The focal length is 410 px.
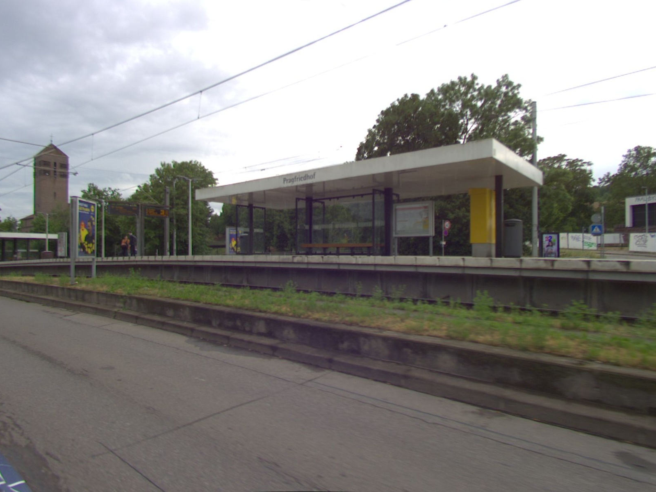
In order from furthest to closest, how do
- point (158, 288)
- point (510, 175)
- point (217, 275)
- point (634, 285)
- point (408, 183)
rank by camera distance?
1. point (217, 275)
2. point (408, 183)
3. point (510, 175)
4. point (158, 288)
5. point (634, 285)

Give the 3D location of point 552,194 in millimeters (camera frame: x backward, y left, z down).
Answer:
(-31840, -16914, -3788)

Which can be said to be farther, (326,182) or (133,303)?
(326,182)

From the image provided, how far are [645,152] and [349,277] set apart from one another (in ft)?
294

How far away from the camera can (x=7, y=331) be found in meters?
7.64

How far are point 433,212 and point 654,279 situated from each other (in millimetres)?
6242

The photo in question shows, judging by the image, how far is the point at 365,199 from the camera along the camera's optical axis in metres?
16.9

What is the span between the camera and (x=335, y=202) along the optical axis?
17.9 metres

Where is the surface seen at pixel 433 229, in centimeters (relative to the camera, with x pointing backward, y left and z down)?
(-1310, -332, -50)

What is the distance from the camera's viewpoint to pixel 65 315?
946 centimetres

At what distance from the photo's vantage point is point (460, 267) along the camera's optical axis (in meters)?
9.74

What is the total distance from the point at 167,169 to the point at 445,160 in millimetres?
52443

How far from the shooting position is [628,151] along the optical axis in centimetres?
8112

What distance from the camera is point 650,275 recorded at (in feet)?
25.2

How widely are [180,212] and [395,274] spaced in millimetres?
46588

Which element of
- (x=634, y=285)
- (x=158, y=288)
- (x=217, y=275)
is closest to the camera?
(x=634, y=285)

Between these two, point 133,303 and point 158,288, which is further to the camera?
point 158,288

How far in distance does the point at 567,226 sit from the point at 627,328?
83.8m

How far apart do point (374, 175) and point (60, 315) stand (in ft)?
29.0

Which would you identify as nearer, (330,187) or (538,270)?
(538,270)

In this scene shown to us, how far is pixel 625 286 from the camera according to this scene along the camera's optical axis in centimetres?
838

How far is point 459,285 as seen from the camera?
10.3 meters

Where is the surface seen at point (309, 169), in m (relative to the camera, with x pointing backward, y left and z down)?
(-12.91, 0.59, -2.33)
